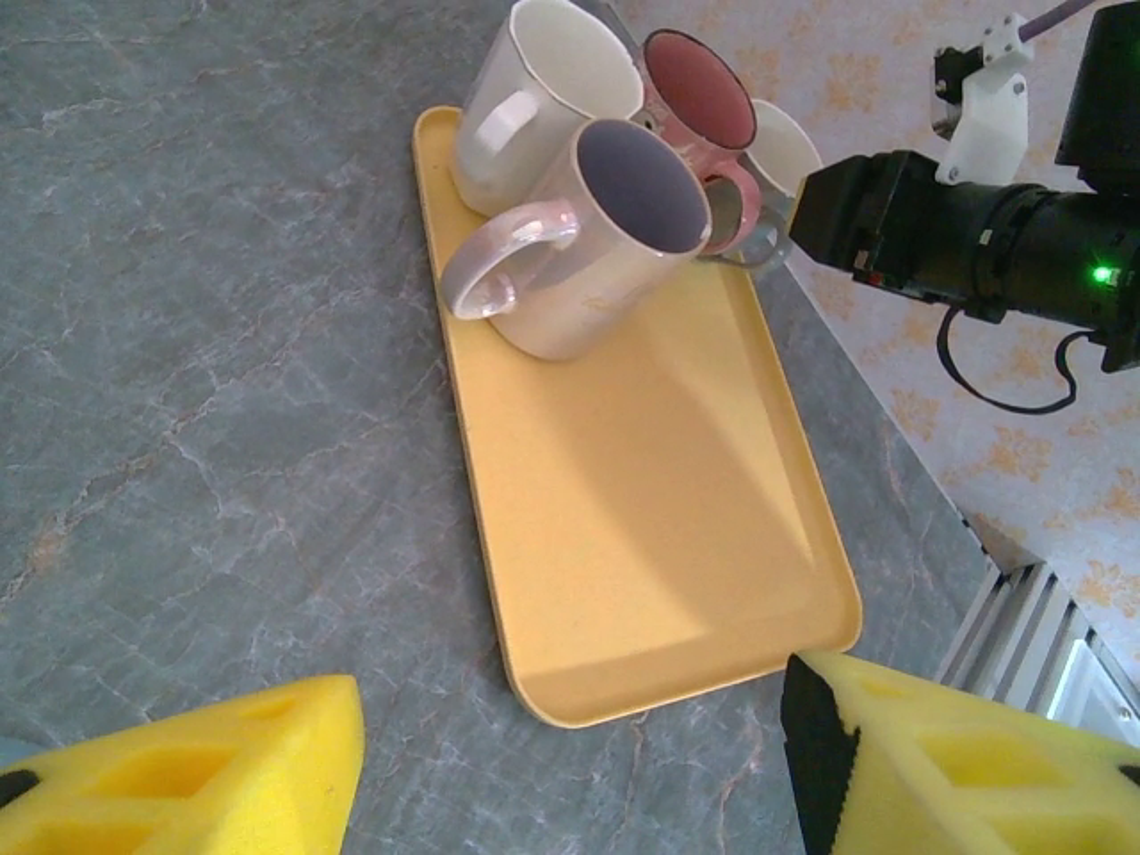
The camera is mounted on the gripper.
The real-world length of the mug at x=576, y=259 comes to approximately 0.14 metres.
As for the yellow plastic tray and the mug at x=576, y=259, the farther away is the yellow plastic tray.
